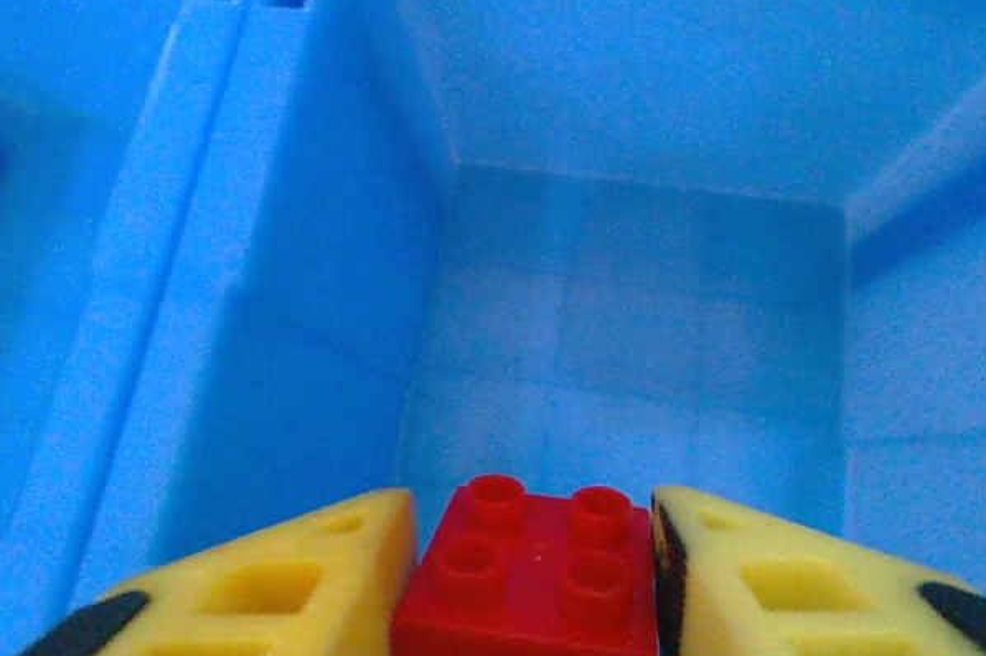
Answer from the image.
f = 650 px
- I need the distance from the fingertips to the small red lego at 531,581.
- 14 millimetres
